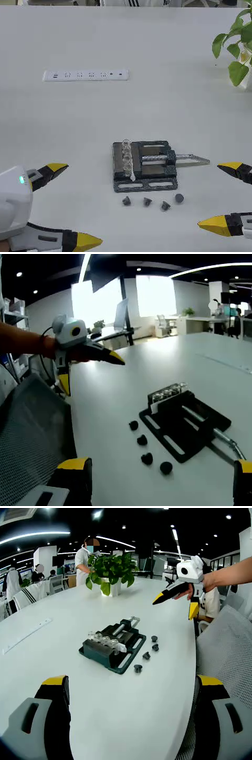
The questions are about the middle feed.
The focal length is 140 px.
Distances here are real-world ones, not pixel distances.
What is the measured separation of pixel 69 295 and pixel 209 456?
4902 mm

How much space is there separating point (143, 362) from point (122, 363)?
0.265 metres

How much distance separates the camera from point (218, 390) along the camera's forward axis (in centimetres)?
32.4

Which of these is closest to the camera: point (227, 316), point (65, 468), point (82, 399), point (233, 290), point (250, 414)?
point (65, 468)

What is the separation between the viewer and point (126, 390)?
431 millimetres

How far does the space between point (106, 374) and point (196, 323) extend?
3.702 m

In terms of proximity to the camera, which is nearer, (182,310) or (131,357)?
(131,357)

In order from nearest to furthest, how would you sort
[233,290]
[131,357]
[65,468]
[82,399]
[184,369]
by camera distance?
1. [65,468]
2. [82,399]
3. [184,369]
4. [131,357]
5. [233,290]

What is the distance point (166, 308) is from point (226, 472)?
5293mm

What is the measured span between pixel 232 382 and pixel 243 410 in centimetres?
13.8

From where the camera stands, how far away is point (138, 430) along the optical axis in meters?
0.272

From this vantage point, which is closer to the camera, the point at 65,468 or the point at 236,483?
the point at 236,483

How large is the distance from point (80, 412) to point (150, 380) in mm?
239

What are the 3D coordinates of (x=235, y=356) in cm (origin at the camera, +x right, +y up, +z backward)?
(50.9, 13.1, -51.9)

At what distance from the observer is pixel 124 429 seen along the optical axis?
0.933ft

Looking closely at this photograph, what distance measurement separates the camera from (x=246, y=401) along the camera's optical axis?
25.1cm

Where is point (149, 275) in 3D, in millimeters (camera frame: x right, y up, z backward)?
(564, 3683, -3899)

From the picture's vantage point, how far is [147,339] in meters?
4.570

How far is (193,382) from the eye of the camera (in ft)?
1.277

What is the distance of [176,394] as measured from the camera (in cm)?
27.3

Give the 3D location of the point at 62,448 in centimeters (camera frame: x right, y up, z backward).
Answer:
(-15.2, -14.4, -26.5)

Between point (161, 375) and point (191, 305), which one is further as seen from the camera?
point (191, 305)

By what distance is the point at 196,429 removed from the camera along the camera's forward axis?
22.6 cm
